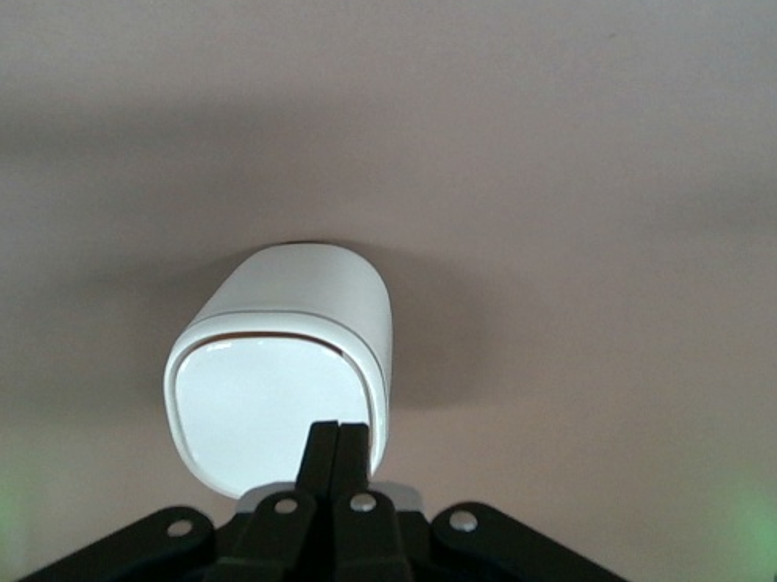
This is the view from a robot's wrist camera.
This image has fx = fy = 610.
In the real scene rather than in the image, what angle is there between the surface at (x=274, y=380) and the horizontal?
2°

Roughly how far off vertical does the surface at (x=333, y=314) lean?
4°

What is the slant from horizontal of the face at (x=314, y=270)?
85°

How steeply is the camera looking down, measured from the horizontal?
62°

